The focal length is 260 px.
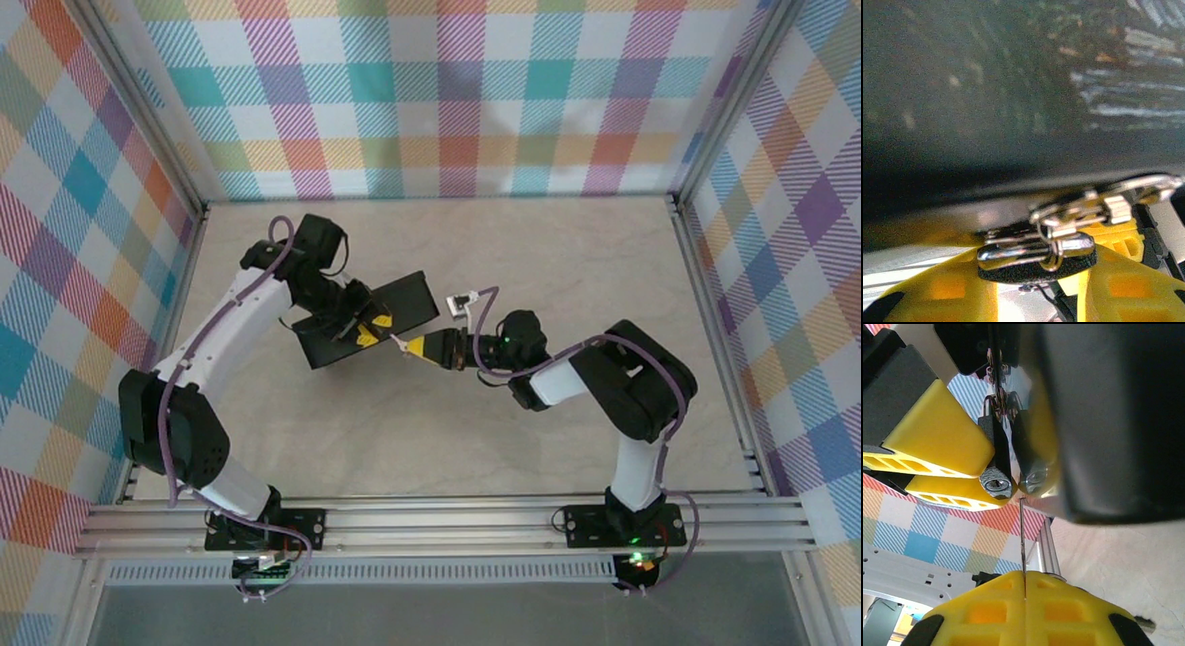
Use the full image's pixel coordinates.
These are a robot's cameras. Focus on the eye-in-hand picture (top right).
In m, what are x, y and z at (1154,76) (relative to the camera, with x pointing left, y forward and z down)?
(-0.029, 0.056, -0.019)

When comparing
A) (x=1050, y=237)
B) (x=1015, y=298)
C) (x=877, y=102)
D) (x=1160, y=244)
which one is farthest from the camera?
(x=1015, y=298)

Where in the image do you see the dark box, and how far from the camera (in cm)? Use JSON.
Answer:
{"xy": [993, 100], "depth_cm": 4.4}

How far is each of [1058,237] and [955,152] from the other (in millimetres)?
36

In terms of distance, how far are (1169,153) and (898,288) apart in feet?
0.240

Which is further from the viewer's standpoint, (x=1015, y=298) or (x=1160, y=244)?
(x=1015, y=298)

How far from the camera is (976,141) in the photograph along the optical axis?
0.145 ft

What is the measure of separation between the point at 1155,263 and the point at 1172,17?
0.486 ft

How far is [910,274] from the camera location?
34.6 cm

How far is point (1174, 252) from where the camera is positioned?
7.08 inches

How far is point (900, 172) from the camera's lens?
1.63 inches

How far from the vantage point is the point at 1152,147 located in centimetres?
5.7

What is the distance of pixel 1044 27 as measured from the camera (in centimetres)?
4.7

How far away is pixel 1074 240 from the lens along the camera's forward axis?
0.231ft

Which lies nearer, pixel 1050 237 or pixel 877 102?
pixel 877 102

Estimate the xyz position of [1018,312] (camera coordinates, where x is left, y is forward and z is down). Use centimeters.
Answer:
(1.3, 67.5, 39.1)

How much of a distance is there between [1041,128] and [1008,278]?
0.046 meters

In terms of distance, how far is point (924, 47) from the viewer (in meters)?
0.040
